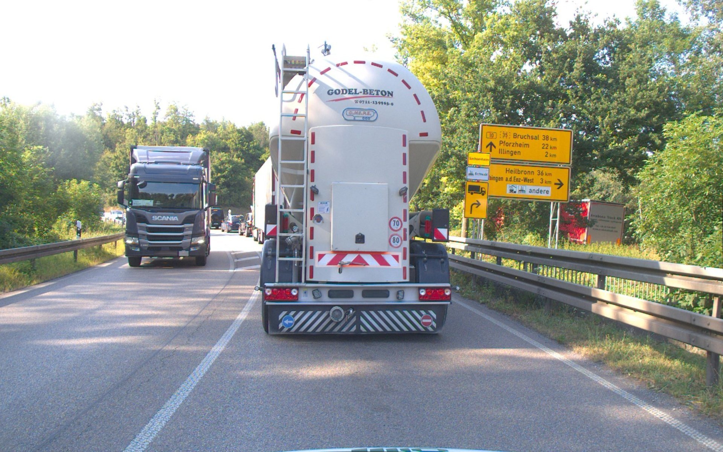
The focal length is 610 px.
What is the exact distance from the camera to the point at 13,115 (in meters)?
46.3

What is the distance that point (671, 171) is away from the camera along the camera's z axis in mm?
14541

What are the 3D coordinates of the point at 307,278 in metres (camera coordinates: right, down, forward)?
(-0.77, 0.68, 7.80)

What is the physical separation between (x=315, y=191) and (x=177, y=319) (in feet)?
10.3

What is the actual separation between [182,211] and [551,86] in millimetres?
15679

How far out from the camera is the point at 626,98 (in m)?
23.9

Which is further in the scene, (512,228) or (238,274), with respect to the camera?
(512,228)

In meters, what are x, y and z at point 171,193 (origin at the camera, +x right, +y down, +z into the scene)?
(-6.79, -0.95, 21.10)

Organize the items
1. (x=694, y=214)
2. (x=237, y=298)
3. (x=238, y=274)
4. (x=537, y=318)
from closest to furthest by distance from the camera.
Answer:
(x=537, y=318) → (x=237, y=298) → (x=694, y=214) → (x=238, y=274)

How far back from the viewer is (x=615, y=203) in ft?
135

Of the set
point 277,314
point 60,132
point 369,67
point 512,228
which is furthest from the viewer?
point 60,132

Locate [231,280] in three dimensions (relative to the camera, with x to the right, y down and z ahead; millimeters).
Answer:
(-3448, 1397, 15477)

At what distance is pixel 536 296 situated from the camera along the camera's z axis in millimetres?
10766

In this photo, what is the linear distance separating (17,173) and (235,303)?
1126 centimetres

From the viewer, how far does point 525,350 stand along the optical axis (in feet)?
24.7

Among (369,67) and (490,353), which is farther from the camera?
(369,67)

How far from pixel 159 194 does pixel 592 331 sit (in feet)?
54.4

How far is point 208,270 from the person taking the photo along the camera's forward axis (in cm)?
1829

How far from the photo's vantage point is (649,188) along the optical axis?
1595cm

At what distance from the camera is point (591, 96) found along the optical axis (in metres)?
24.3

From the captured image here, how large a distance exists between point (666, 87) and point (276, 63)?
2152cm

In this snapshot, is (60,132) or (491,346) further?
(60,132)

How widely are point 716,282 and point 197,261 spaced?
18120mm
